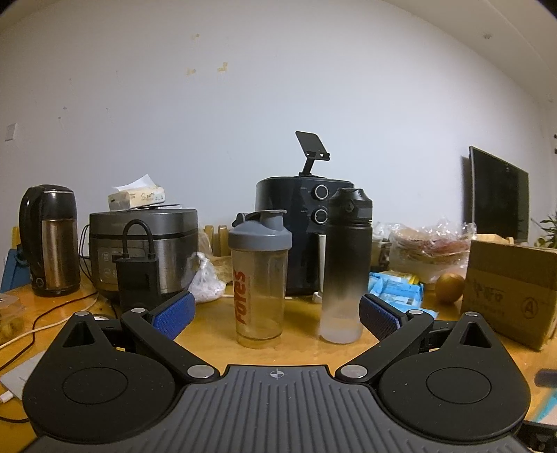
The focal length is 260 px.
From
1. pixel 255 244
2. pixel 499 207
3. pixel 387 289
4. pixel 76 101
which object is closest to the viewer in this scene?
pixel 255 244

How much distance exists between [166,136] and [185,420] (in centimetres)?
107.0

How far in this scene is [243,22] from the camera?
92.1cm

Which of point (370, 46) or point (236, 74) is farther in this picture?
point (370, 46)

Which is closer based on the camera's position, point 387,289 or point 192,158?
point 387,289

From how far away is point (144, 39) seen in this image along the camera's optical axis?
2.751ft

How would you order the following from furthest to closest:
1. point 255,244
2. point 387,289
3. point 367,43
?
point 367,43 > point 387,289 > point 255,244

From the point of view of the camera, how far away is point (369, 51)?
3.457ft

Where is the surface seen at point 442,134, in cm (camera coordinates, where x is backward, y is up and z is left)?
(-118.0, 56.9, -93.9)

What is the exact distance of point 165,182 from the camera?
3.088ft

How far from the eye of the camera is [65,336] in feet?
0.215

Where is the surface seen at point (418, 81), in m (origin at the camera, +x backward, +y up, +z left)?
(-1.123, 0.871, -0.803)

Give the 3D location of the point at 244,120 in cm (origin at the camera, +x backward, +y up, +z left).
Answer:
(-97.9, 46.6, 13.4)

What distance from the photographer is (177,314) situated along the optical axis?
11.8 cm

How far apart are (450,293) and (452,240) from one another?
0.127 metres

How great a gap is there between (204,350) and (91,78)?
1.259 m

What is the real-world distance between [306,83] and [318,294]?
36.10 inches

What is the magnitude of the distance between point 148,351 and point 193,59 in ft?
3.950

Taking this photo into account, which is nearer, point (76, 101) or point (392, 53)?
point (76, 101)

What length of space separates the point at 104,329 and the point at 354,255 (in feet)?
1.133

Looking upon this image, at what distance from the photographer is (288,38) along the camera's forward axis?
3.190ft

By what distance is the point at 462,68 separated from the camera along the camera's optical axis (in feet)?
3.906

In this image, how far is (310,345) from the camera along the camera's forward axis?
15.06 inches
